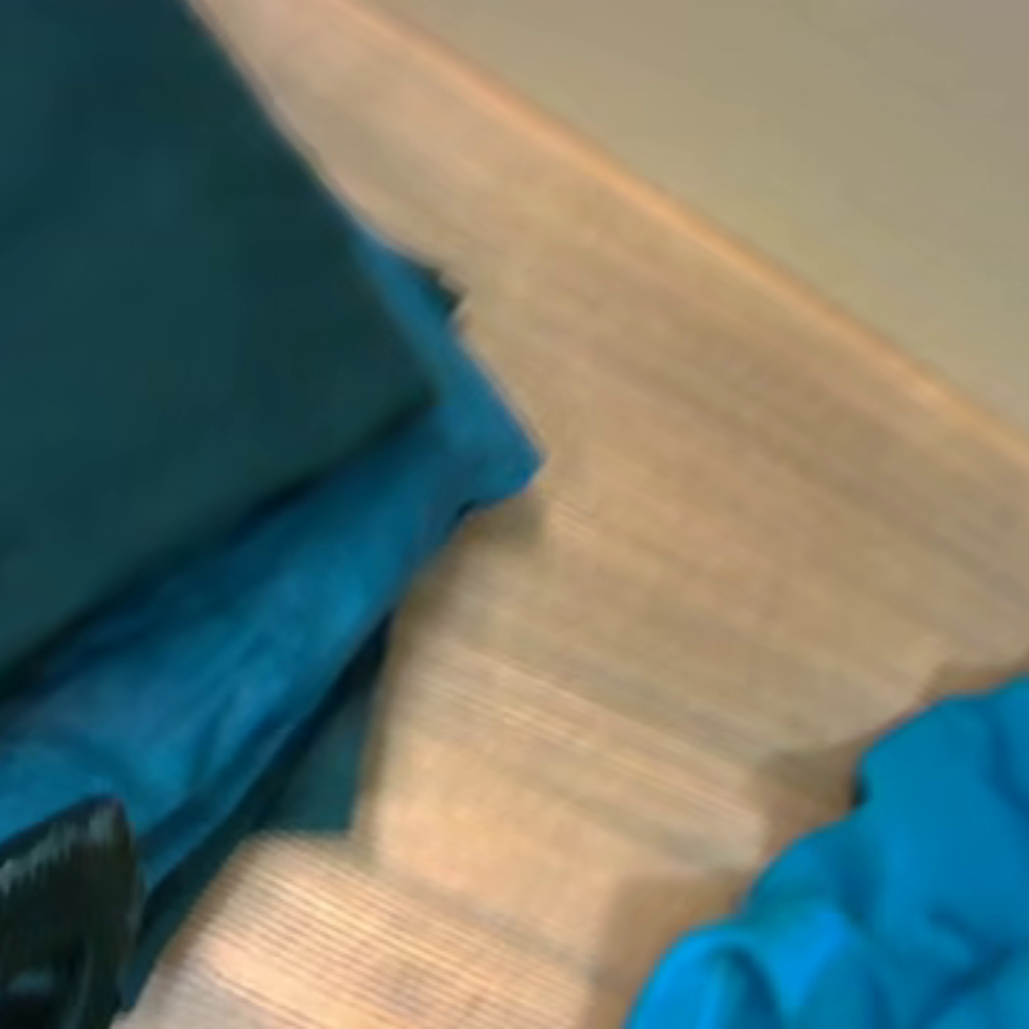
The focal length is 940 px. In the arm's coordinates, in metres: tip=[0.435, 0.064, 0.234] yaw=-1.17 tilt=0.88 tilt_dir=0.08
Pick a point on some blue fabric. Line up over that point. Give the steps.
Blue fabric: pixel (880, 932)
Going straight down, the gripper lands at: (327, 858)
Offset right in the image ≈ 0.218 m
Offset up in the image ≈ -0.026 m
Image right, in the arm's axes = (cos(yaw), sin(yaw)) = (cos(-1.17), sin(-1.17)) = (0.390, -0.921)
Image up, in the arm's axes = (-sin(yaw), cos(yaw)) = (0.921, 0.390)
Move = offset right * image right + offset up * image up = 0.218 * (0.390, -0.921) + (-0.026) * (0.921, 0.390) = (0.061, -0.211) m
New position = tip + move = (0.435, 0.064) + (0.061, -0.211) = (0.496, -0.147) m
Length of the move = sqrt(0.061^2 + (-0.211)^2) = 0.220 m
Lined up already (within 0.02 m)? 0.220 >= 0.02, so no
